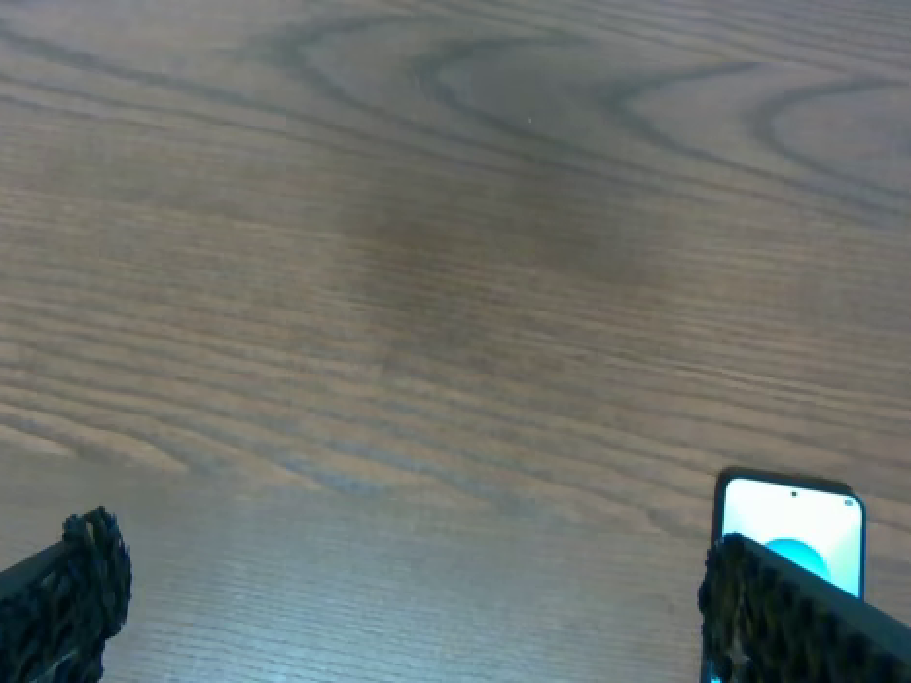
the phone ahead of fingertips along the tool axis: 18.3 centimeters
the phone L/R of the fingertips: Right
